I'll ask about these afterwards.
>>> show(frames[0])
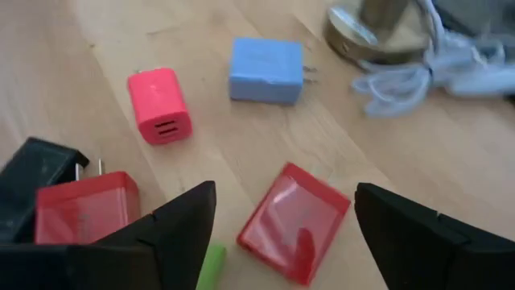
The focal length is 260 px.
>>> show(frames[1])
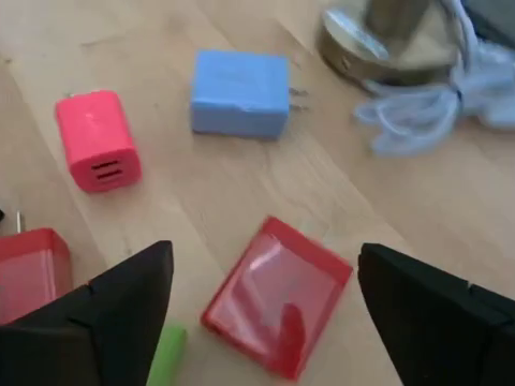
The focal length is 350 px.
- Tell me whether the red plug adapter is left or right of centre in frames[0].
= left
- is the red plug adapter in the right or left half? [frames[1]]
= left
